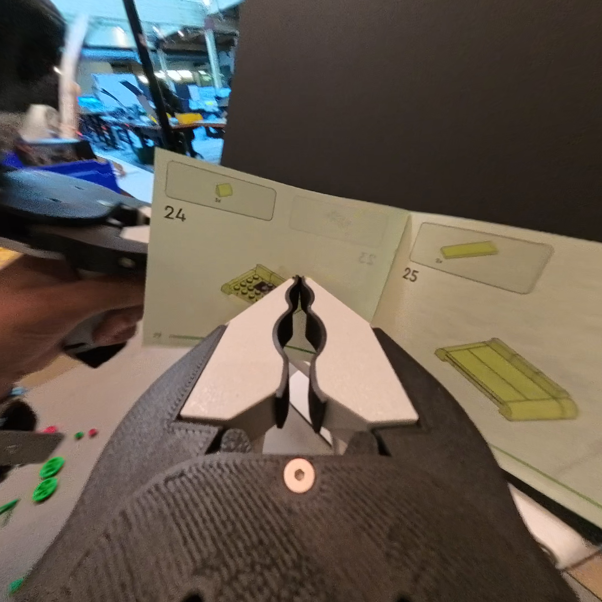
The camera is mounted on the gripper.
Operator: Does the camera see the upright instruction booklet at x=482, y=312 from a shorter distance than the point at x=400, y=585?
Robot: no
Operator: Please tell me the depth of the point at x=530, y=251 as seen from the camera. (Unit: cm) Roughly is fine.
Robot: roughly 10 centimeters
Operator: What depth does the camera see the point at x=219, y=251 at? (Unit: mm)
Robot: roughly 139 millimeters
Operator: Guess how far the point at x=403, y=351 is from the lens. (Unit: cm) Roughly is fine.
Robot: roughly 8 centimeters
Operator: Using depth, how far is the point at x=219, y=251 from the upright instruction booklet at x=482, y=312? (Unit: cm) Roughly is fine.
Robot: roughly 13 centimeters
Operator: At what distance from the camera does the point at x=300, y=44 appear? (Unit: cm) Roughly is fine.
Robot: roughly 18 centimeters
